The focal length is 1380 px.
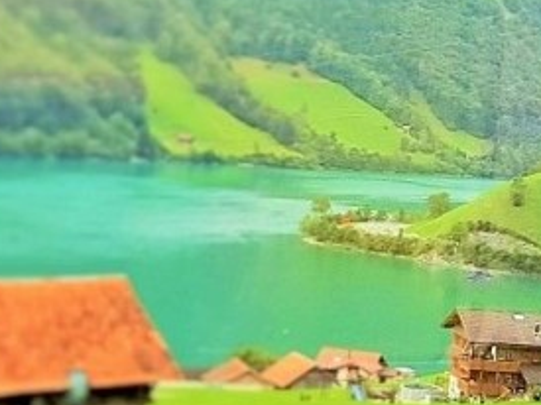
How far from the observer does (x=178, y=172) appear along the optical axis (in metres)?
12.0

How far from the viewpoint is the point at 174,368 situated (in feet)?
36.7

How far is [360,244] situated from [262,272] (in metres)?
2.85

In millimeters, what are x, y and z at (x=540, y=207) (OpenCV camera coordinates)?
(4976, 86, 25337)

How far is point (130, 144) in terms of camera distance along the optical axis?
11712mm

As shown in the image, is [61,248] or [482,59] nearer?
[61,248]

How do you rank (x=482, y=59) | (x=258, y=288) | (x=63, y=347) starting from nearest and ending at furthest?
(x=63, y=347), (x=258, y=288), (x=482, y=59)

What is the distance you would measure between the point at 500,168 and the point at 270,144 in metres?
8.36

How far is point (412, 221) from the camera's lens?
691 inches

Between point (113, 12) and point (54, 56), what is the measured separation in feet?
2.07

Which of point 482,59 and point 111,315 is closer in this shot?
point 111,315

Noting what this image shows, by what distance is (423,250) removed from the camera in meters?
19.1

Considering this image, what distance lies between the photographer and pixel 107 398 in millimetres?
10758

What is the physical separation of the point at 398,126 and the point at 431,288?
4646 mm

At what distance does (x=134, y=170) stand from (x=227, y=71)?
1.39m

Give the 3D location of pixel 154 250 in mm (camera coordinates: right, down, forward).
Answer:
(-926, 392, 11511)

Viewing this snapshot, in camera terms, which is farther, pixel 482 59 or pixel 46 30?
pixel 482 59

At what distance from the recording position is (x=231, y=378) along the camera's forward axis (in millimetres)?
11807

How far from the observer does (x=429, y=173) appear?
17.2 meters

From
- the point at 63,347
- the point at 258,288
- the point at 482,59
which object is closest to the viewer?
the point at 63,347

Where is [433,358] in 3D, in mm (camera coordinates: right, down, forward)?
(2268, 2187, 19242)

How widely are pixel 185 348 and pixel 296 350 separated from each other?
5.82ft

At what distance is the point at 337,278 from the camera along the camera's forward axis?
15.0m
